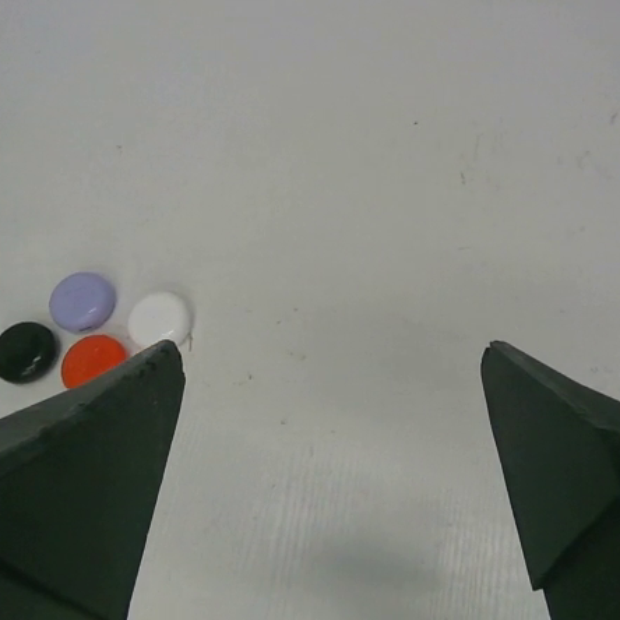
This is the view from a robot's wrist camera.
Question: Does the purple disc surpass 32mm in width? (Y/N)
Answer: Y

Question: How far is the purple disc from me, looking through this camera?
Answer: 422mm

